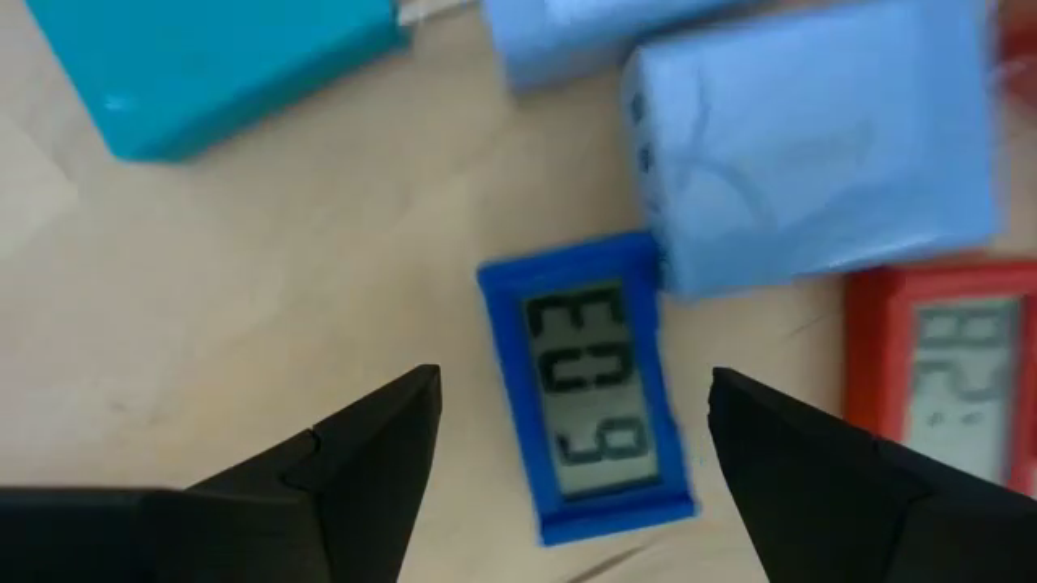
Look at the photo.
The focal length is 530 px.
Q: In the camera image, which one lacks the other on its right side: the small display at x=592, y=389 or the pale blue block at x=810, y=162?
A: the pale blue block
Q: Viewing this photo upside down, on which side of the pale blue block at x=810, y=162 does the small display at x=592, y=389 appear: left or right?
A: right
